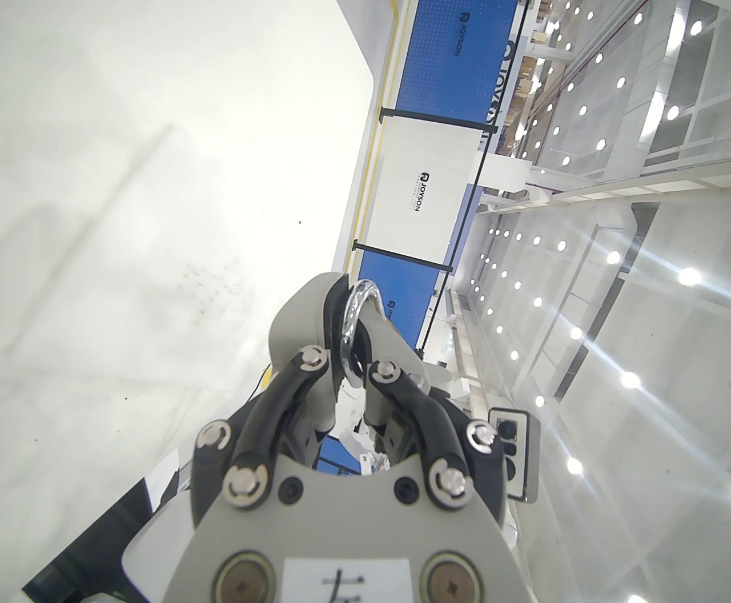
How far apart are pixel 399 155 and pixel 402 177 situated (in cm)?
23.3

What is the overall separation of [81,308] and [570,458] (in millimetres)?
9269

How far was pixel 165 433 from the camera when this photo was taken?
319 millimetres

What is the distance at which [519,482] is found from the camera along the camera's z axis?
204 millimetres

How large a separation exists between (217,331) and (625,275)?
9585 millimetres

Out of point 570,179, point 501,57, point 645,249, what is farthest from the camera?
point 570,179

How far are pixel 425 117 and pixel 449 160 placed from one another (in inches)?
19.39

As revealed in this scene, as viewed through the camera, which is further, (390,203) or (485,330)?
(485,330)

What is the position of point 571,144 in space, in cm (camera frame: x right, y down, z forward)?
(607.3, -442.0, 723.6)

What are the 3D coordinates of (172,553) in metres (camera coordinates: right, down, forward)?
(-0.271, 0.372, 0.372)

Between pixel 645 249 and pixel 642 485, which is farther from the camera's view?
pixel 645 249

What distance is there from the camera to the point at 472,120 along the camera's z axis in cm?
260.8

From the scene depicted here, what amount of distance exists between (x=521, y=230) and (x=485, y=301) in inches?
113.73

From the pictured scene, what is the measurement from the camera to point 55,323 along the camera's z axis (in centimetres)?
17.2

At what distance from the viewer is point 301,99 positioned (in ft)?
1.164

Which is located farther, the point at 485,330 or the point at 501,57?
the point at 485,330

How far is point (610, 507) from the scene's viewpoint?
206.40 inches

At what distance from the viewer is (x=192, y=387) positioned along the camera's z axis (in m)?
0.338

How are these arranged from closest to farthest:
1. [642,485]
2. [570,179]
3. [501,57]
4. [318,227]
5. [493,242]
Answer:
1. [318,227]
2. [501,57]
3. [642,485]
4. [570,179]
5. [493,242]

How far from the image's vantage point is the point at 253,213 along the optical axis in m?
0.340

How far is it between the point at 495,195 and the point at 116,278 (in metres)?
12.187

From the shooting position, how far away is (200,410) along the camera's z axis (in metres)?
0.373

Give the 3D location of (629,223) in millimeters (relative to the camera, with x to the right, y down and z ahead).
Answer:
(7116, -2049, 6615)
